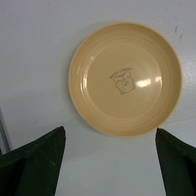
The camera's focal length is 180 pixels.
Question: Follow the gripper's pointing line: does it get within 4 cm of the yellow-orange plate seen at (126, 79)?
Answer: no

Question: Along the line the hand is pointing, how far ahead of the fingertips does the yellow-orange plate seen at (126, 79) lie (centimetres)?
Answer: 17 cm

